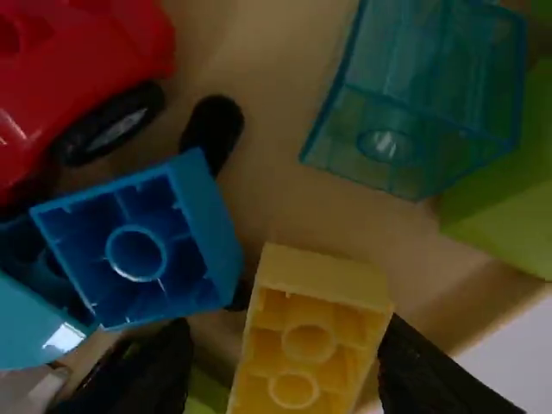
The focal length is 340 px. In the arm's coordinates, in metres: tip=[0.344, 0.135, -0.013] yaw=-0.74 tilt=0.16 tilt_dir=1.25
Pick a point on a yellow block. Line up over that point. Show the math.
Yellow block: pixel (297, 346)
Spot straight below the gripper: (285, 332)
Offset right in the image ≈ 0.004 m
Offset up in the image ≈ 0.008 m (as if seen from straight overhead; perspective puts the point's pixel below the landing spot)
Image right, in the arm's axes = (cos(yaw), sin(yaw)) = (cos(-0.74), sin(-0.74)) = (0.738, -0.674)
Image up, in the arm's axes = (-sin(yaw), cos(yaw)) = (0.674, 0.738)
Move = offset right × image right + offset up × image up = 0.004 × (0.738, -0.674) + 0.008 × (0.674, 0.738) = (0.008, 0.003) m
Goal = tip + move = (0.344, 0.135) + (0.008, 0.003) = (0.352, 0.138) m
Distance to move = √(0.008² + 0.003²) = 0.009 m
Already lined up (within 0.02 m)? 0.009 < 0.02, so yes
